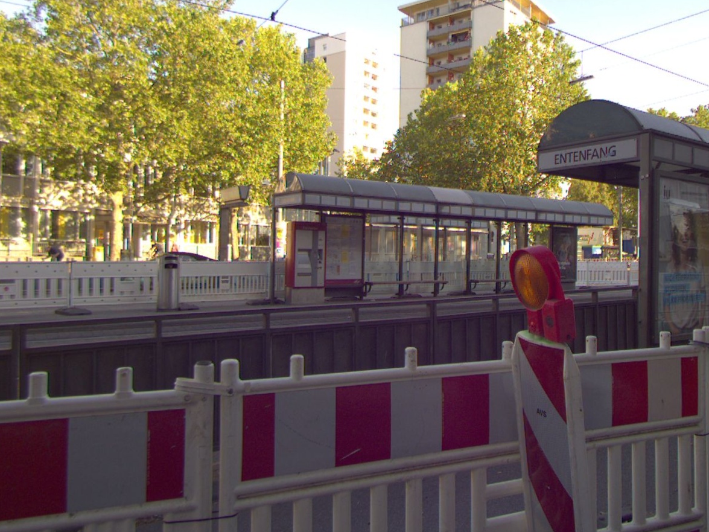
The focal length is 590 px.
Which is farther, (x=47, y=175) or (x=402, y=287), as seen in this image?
(x=47, y=175)

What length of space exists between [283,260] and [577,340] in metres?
10.0

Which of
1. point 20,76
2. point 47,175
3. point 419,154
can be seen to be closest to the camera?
point 20,76

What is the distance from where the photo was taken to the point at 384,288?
16934 mm

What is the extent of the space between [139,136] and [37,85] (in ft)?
16.2

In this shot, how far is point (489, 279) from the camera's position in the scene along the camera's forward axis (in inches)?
761

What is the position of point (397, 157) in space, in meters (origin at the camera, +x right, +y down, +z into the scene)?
(3.94, -9.31, 52.87)

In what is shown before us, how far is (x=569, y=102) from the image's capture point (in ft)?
23.3

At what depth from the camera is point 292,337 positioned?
387 inches

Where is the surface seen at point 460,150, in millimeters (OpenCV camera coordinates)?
(9128, -9544, 50182)

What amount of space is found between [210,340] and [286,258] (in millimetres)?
5306

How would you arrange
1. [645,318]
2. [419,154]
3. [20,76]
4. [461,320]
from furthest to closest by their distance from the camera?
[419,154] → [20,76] → [461,320] → [645,318]

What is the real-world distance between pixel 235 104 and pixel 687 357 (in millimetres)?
33212

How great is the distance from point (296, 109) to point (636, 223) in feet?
116

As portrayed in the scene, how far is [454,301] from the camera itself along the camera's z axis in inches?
603

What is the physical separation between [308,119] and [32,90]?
56.9ft

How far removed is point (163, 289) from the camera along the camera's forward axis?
1302 centimetres

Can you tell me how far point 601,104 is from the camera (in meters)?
6.77

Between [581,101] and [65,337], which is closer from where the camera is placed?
[581,101]

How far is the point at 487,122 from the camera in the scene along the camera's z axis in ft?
136

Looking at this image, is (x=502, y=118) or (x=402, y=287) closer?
(x=402, y=287)

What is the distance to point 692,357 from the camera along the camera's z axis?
22.5ft

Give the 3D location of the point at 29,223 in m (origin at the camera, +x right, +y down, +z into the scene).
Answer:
(-20.17, -2.61, 39.04)
